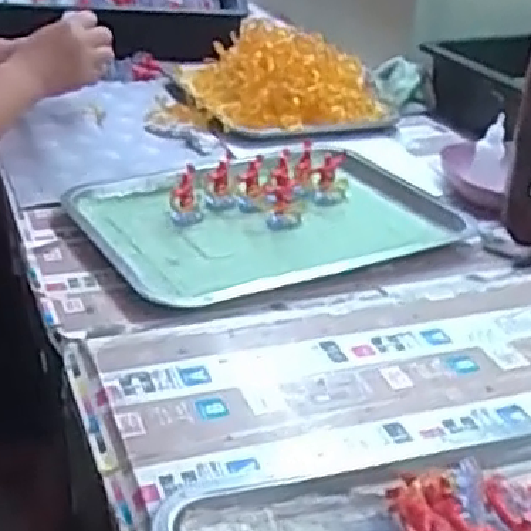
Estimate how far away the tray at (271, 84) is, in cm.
117.8
